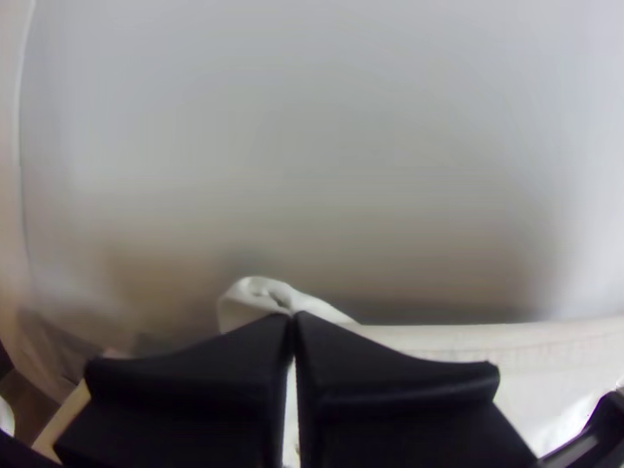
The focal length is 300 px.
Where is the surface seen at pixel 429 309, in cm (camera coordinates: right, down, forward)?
(15.3, 9.7, 35.7)

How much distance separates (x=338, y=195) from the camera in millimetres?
316

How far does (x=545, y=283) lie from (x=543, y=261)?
4.2 centimetres

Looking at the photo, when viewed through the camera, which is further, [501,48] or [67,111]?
[67,111]

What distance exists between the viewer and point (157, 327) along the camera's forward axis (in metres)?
0.399

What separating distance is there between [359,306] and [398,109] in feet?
0.763

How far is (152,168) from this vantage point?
1.044 feet

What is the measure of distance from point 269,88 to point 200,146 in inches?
3.90

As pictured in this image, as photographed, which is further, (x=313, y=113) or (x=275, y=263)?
(x=275, y=263)

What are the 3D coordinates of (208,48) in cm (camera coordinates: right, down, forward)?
(-10.9, -20.4, 26.6)

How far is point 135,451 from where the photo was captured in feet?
0.092

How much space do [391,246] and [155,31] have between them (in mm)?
380

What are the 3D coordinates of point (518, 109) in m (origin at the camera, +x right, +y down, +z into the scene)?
(0.243, -0.144, 0.264)

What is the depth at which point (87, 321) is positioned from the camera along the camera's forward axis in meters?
0.421

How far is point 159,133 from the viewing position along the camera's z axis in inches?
11.93

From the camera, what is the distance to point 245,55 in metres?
0.269

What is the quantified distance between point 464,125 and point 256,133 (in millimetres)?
226

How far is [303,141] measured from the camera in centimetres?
29.8

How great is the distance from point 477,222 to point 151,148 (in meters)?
0.397

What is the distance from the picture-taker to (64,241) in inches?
14.53

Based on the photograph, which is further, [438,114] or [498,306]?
[498,306]
